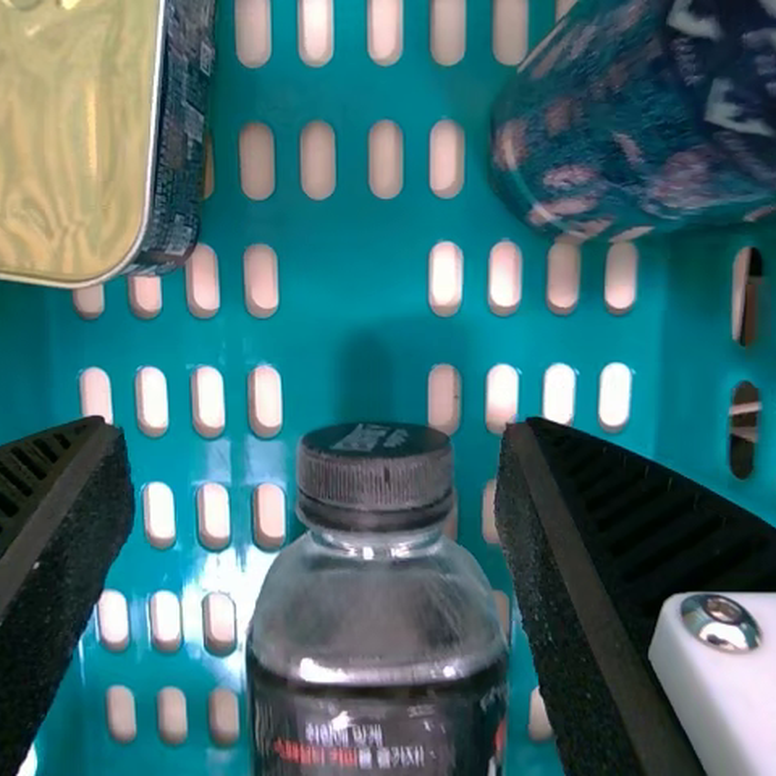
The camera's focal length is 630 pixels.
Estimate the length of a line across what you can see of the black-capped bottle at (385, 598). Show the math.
True size ≈ 5.9 cm
Edge pixels: (257, 598), (493, 598)
Apparent size = 493 - 257 = 236 px
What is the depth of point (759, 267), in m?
0.157
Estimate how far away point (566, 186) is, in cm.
14.2
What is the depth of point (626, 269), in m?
0.191
